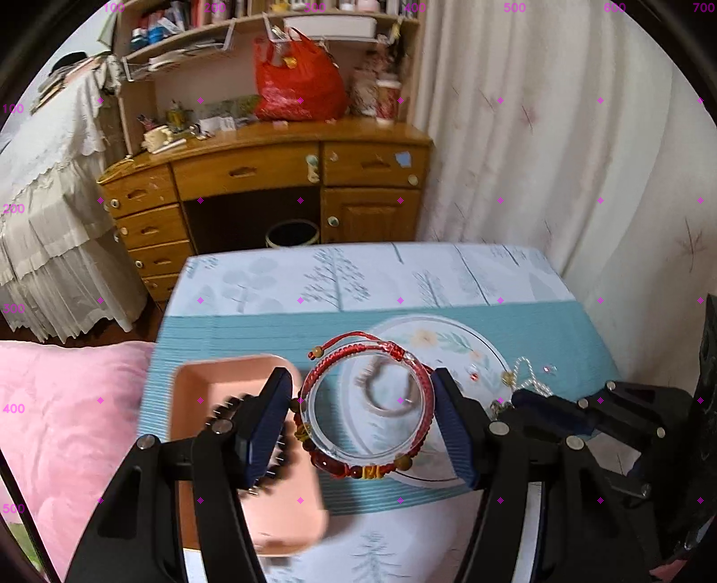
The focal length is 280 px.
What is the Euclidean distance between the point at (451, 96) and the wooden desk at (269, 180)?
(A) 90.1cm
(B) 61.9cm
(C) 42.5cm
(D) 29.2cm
(B)
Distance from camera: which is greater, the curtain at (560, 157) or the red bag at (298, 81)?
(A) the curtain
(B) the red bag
(B)
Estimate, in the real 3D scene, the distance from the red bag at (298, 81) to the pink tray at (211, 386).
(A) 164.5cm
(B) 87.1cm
(B)
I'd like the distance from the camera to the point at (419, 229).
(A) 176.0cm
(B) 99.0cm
(B)
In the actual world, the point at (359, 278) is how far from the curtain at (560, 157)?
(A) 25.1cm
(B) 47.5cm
(B)
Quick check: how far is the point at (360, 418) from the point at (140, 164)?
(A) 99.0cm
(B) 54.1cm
(A)
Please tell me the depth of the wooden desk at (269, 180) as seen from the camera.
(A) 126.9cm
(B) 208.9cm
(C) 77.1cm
(C)
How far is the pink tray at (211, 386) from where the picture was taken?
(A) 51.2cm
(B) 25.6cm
(B)
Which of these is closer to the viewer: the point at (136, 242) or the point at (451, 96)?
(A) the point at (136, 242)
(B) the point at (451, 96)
(B)
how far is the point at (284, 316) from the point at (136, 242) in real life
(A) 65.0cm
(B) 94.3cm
(B)
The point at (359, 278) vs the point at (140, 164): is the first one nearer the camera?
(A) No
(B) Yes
(B)
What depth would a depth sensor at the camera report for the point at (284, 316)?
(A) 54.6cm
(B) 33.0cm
(B)
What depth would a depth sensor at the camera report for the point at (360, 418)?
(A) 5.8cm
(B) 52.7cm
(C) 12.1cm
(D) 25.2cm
(D)
